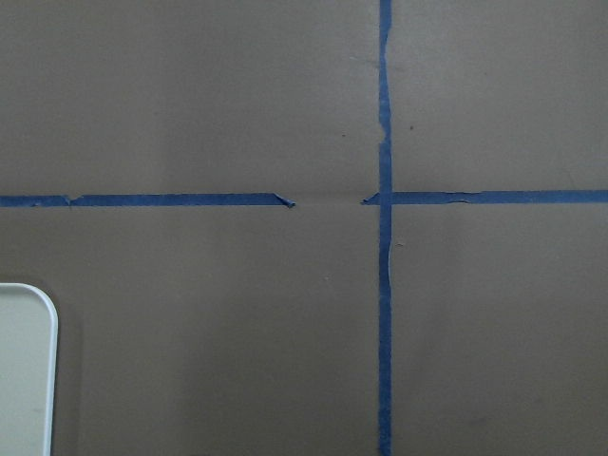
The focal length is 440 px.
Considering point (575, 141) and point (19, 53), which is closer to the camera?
point (575, 141)

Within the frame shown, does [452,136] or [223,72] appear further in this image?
[223,72]

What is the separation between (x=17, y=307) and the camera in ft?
1.209

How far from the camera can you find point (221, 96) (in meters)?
0.373

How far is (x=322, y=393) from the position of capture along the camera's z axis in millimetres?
344

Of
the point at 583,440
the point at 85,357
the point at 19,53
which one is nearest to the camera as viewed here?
the point at 583,440

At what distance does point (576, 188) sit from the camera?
0.340 m

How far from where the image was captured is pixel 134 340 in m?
0.361

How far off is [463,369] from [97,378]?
0.961 feet

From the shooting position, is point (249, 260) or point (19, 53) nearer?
point (249, 260)

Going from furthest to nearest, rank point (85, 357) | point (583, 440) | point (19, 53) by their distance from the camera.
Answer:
point (19, 53), point (85, 357), point (583, 440)

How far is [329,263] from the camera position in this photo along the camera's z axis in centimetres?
35.2

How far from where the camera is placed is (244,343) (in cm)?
35.2

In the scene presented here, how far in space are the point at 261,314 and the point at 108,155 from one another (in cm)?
19.0

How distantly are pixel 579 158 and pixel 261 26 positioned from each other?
0.916 feet

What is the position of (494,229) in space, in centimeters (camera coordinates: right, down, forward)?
(14.8, 0.2, 34.3)

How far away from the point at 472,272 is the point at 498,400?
9.8 centimetres

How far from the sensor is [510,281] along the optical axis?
13.33 inches

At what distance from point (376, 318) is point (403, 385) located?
0.177 ft

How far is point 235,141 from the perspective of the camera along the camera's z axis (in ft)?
1.208

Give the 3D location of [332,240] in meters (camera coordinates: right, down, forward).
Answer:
(0.022, 0.011, 0.353)

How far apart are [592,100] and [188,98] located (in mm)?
328

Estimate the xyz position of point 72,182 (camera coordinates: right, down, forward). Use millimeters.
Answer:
(-200, -38, 378)
